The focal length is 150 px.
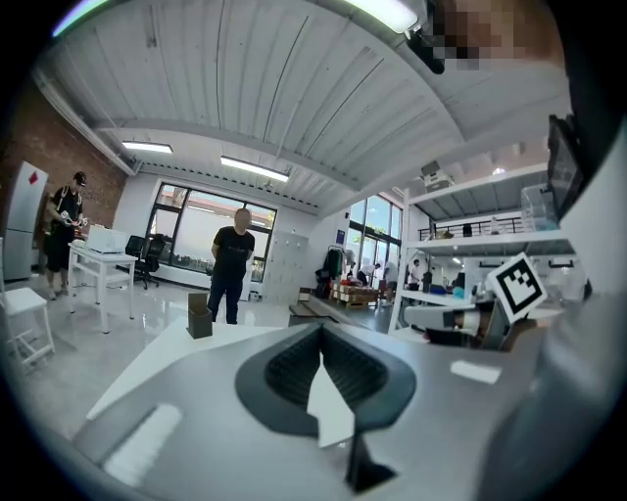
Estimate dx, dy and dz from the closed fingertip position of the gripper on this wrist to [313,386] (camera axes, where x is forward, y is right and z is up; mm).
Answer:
(236, -22, -349)

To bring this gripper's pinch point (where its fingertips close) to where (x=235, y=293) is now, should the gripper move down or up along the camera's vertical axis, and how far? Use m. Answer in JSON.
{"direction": "down", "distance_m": 0.466}

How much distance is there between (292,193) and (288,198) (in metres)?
0.314

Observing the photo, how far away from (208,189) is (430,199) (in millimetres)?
4644

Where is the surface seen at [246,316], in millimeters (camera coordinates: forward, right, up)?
(2382, -1305, -1196)

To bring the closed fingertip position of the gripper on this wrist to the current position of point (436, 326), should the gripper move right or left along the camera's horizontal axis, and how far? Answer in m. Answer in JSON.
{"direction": "right", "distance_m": 0.125}

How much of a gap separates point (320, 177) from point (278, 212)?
177.2 centimetres

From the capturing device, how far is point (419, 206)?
1288mm

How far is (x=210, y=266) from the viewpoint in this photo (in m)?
3.405

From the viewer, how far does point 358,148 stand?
1900mm

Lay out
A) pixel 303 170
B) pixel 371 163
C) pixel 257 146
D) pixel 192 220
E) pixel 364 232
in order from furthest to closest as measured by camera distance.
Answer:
pixel 364 232 > pixel 192 220 > pixel 303 170 > pixel 371 163 > pixel 257 146

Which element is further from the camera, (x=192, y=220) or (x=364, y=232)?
(x=364, y=232)

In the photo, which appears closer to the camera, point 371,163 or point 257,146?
point 257,146

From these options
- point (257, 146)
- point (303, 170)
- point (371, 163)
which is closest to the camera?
point (257, 146)

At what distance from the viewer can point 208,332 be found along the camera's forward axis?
17.92 inches

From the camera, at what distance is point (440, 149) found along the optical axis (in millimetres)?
1317

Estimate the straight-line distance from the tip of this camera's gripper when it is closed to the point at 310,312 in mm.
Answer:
3196

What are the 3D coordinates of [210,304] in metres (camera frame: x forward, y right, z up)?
(1.450, -1.275, -0.640)

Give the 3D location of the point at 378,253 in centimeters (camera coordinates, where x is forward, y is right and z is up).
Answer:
(591.5, 249.9, -14.1)

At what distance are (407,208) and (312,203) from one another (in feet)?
10.848

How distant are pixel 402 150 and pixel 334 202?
6.985 ft

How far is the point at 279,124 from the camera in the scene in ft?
5.369

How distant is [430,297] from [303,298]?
357.8 cm

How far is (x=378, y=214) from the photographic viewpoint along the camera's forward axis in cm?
608.3

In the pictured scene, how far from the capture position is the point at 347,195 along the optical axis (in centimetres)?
314.1

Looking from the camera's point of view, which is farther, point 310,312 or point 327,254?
point 327,254

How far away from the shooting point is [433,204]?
118.2cm
